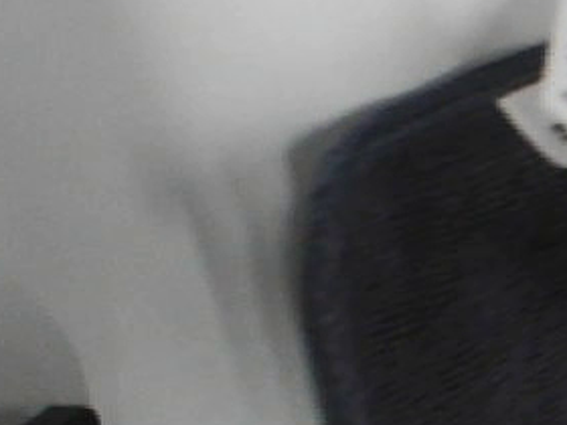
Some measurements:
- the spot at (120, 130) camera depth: 125 millimeters
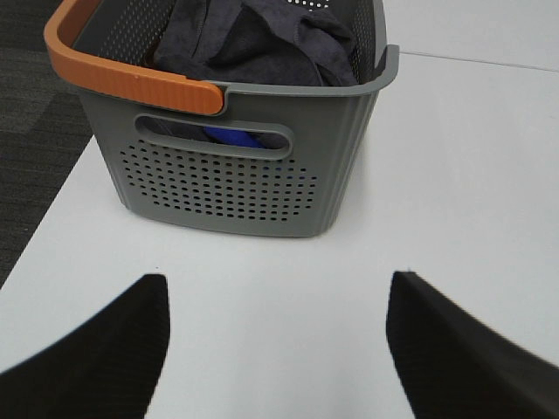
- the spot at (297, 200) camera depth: 389 millimeters
